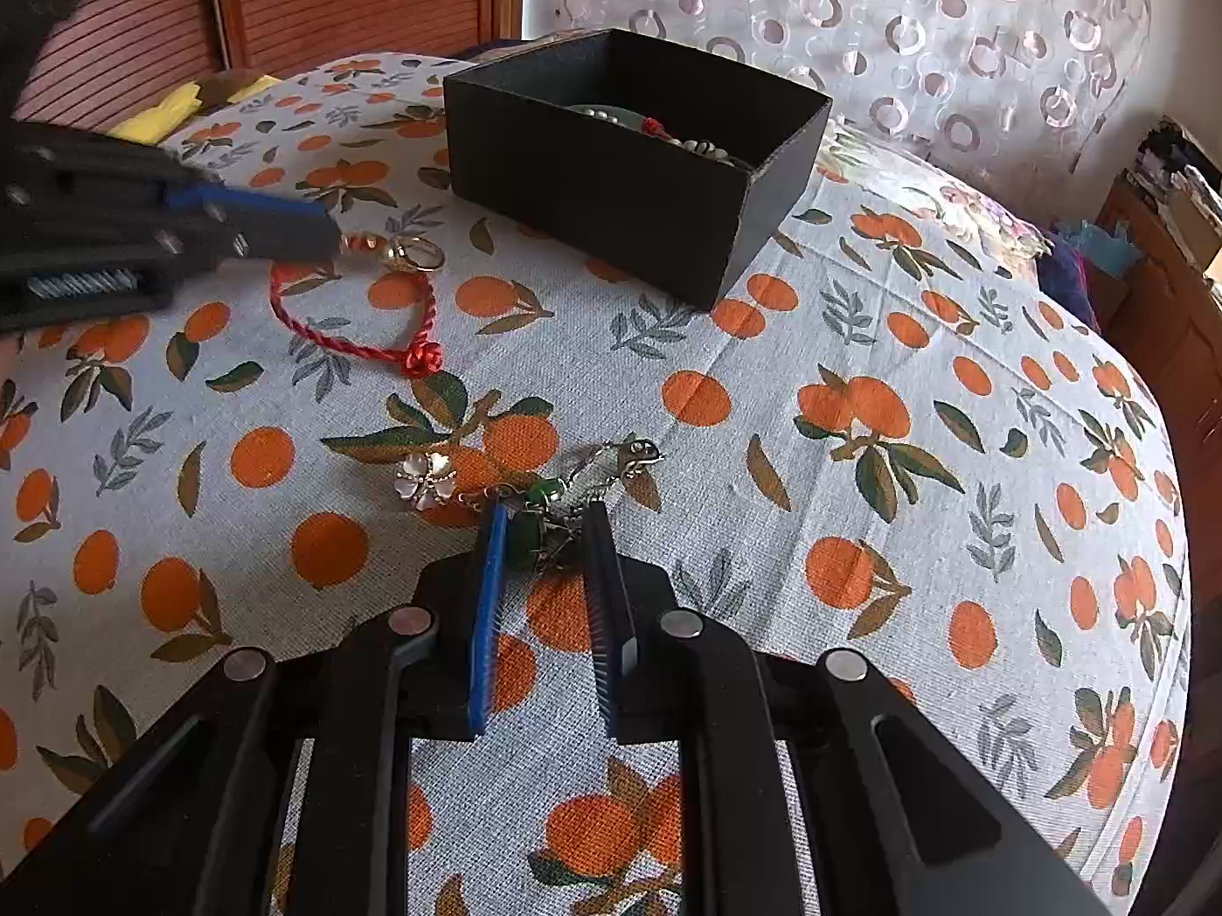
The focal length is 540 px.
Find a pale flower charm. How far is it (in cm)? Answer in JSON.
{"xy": [426, 477], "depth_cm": 13.4}
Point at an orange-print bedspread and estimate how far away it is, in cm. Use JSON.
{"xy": [852, 496], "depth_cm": 13.6}
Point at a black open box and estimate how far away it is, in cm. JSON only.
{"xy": [615, 183], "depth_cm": 16.9}
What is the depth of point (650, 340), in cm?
17.3
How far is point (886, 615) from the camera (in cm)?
11.2
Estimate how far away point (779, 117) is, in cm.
21.7
